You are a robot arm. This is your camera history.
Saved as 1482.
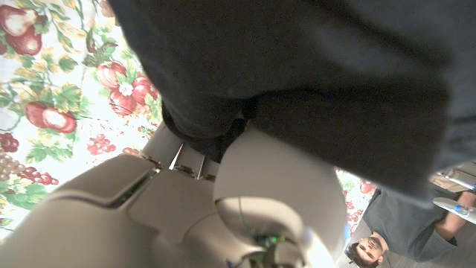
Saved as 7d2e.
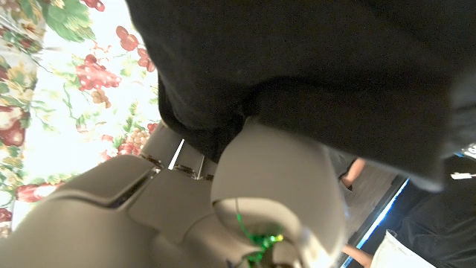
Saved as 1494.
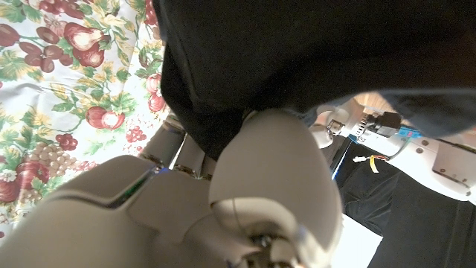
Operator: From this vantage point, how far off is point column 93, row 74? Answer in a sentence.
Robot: I'd estimate 42.3 cm.
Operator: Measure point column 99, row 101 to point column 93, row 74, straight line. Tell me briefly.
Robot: Approximately 6.2 cm.
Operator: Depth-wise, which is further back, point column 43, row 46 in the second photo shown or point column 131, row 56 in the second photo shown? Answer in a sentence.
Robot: Point column 131, row 56 in the second photo shown lies farther out.
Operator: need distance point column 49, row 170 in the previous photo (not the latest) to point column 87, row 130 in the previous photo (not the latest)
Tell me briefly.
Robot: About 12.6 cm, straight-line.
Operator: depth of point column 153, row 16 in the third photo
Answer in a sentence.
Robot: Point column 153, row 16 in the third photo sits about 45.5 cm away.
